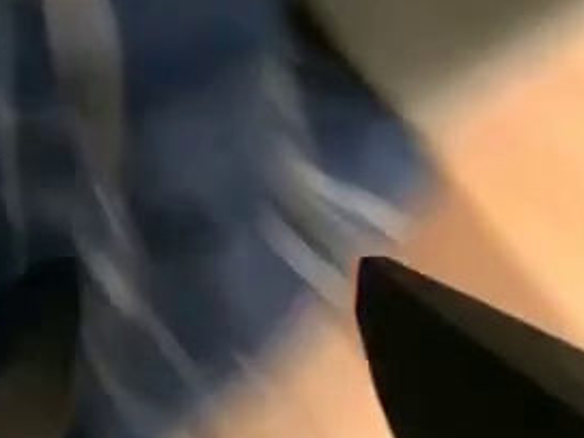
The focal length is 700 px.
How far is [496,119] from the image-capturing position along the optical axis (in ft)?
0.606

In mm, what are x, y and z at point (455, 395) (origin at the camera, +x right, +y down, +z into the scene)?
(17, 19, 85)

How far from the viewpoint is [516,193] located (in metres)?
0.183

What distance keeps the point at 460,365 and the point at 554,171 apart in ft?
0.376

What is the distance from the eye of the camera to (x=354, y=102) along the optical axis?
152 mm

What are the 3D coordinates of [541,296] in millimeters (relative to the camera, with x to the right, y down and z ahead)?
(57, 18, 181)

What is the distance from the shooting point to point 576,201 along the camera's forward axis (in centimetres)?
18.5

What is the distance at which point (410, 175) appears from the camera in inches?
6.53

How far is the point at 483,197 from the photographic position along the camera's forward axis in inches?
7.17

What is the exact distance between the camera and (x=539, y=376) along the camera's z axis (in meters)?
0.074

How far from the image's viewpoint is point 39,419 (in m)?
0.081

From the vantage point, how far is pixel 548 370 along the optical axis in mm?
75

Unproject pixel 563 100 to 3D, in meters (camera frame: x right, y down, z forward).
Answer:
(0.065, -0.030, 0.187)

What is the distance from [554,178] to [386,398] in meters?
0.103
